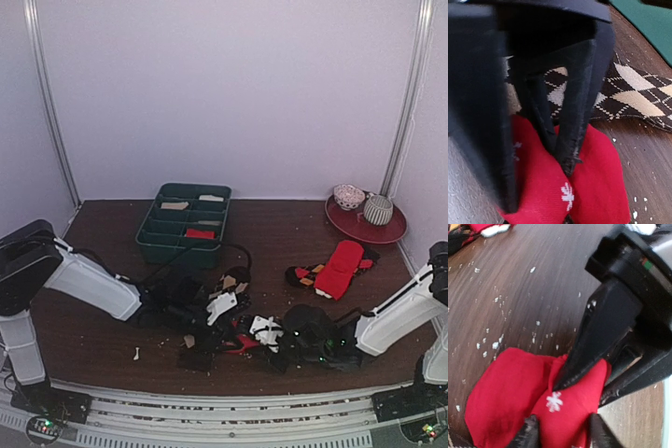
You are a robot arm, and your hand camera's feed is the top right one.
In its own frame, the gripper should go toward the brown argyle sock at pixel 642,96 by 3.9 in to the right and 1.9 in up.
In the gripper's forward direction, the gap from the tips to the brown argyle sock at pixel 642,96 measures 3.5 in.
